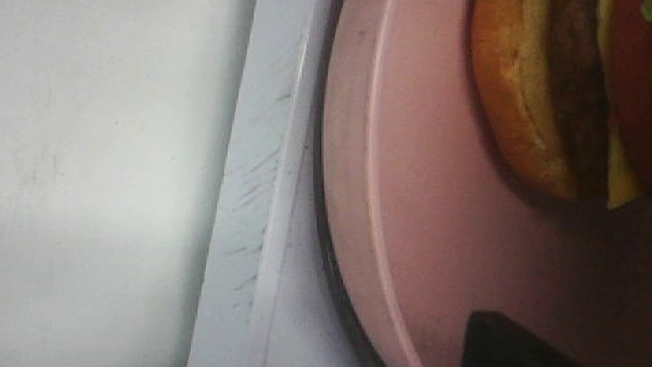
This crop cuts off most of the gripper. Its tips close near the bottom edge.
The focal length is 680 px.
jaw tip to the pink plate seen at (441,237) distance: 125 mm.
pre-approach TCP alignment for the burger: 96 mm to the right, 50 mm up.
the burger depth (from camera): 193 mm.
